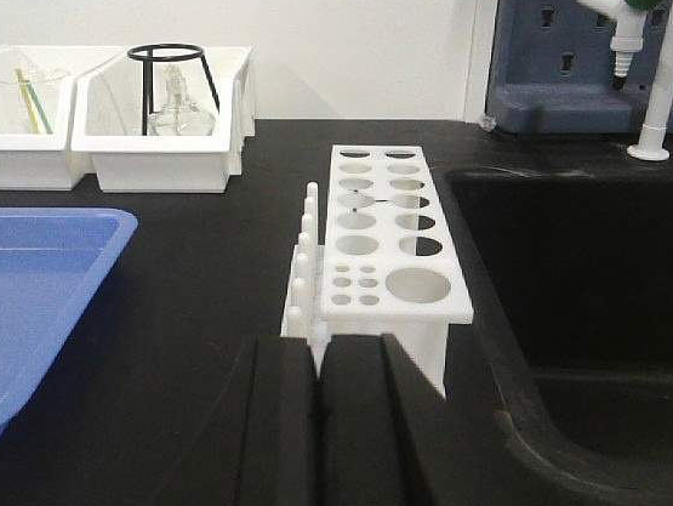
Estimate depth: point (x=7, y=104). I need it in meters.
around 0.643 m
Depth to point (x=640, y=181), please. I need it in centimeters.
around 67.6 cm
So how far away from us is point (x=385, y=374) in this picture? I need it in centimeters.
around 10.4 cm
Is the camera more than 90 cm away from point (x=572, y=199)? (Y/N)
N
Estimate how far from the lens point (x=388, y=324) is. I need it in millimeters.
around 306 mm
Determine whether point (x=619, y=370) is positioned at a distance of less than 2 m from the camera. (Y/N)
Y
